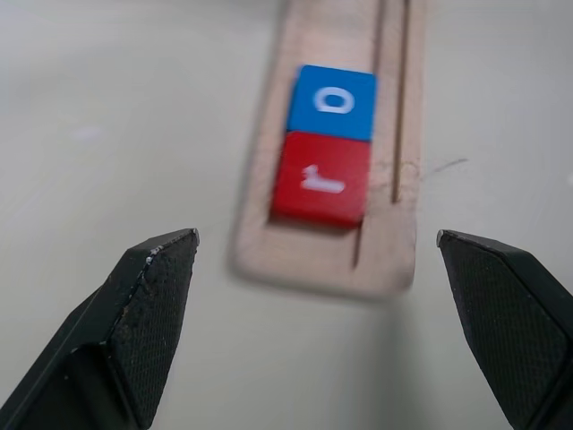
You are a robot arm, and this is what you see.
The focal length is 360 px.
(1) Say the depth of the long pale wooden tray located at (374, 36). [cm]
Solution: 14.6 cm
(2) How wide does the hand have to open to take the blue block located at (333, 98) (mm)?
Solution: 29 mm
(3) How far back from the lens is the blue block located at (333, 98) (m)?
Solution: 0.129 m
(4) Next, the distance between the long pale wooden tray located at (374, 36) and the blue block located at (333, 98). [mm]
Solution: 41 mm
